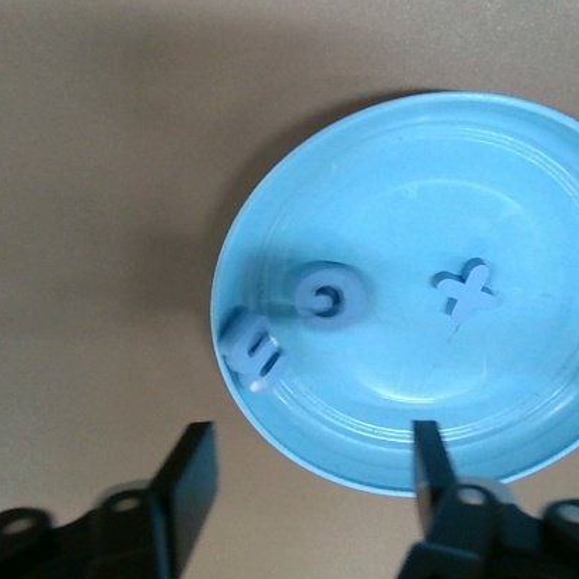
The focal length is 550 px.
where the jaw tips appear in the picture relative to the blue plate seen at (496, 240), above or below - Below.
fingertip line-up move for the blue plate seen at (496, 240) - 8 cm to the right, then 5 cm up.
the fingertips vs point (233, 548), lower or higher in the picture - Higher.
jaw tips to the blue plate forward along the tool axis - 8 cm.
